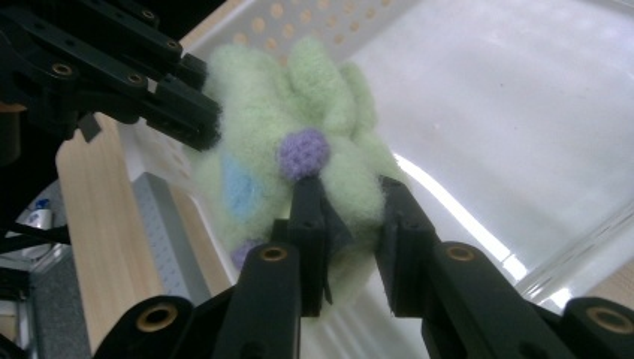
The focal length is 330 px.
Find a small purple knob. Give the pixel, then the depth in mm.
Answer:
(304,153), 91 mm

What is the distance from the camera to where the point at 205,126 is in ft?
0.42

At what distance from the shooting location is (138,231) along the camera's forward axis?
261 millimetres

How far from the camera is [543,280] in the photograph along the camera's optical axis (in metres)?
0.15

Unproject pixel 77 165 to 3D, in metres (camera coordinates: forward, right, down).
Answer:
(0.334, -0.248, -0.015)

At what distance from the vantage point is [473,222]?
17.5cm

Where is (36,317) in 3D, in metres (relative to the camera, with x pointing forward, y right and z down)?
(1.112, -0.963, 0.477)

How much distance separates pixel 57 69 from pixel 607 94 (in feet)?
0.84

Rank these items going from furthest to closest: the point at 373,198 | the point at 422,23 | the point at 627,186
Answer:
the point at 422,23, the point at 627,186, the point at 373,198

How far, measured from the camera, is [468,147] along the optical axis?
0.19m

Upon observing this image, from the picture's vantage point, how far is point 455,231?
0.18 meters

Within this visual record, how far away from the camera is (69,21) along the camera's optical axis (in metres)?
0.14

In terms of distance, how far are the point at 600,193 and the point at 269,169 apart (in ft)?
0.55

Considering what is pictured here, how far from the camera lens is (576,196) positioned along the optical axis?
162 millimetres

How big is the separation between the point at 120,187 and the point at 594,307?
32.7 cm

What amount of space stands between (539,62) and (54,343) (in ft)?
4.65

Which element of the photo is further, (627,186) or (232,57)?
(627,186)

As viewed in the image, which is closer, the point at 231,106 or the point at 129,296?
the point at 231,106
